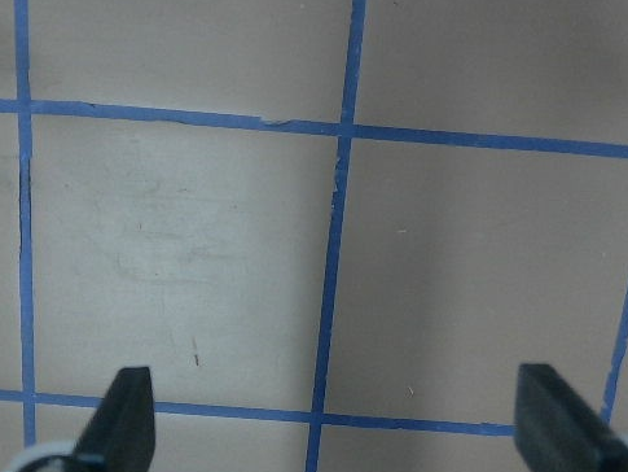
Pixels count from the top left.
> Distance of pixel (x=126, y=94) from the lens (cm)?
44 centimeters
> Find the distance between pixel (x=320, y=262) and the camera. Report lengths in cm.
48 centimeters
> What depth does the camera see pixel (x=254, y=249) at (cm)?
47 centimeters
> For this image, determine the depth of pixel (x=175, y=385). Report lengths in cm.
50 centimeters
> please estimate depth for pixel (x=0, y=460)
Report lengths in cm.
51 centimeters
